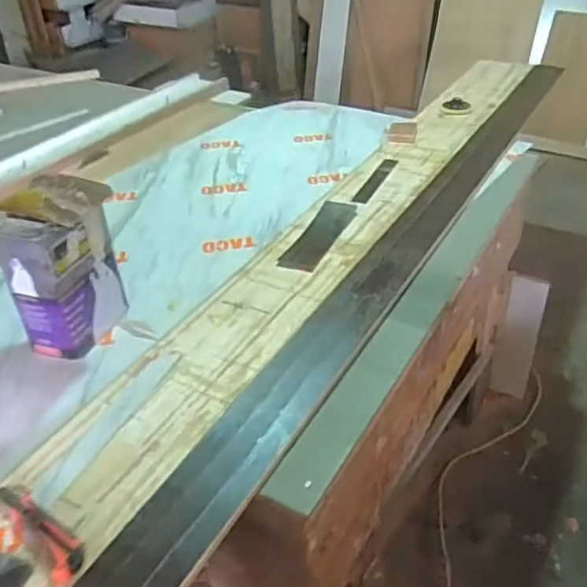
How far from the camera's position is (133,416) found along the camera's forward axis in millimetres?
946

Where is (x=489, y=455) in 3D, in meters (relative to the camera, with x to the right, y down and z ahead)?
(0.596, 0.493, 1.849)

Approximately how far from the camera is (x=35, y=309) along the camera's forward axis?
1.038 m

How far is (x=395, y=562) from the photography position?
1.592 m

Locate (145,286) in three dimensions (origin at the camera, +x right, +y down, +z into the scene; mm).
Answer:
(-301, -16, 1264)

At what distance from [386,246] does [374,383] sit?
1.252 feet

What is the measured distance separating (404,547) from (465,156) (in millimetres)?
1070

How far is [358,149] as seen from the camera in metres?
1.771

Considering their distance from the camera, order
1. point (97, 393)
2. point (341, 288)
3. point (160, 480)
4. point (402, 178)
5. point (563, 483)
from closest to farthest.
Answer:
point (160, 480), point (97, 393), point (341, 288), point (402, 178), point (563, 483)

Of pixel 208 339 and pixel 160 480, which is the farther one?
pixel 208 339

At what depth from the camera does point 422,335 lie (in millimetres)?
1089

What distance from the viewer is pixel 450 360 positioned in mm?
1274

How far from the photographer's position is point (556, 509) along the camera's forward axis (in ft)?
5.566

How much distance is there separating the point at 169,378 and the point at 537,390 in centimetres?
144.8

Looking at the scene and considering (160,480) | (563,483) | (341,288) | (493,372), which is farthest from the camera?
(493,372)

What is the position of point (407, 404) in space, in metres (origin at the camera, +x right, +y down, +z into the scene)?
(0.206, 0.201, 1.101)

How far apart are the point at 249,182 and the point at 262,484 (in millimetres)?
982

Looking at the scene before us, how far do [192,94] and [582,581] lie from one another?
198.3 centimetres

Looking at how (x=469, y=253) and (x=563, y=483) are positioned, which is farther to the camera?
(x=563, y=483)

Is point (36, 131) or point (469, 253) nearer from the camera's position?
point (469, 253)

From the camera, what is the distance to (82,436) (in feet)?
2.998

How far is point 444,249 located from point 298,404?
0.522m

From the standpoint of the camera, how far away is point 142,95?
2324mm
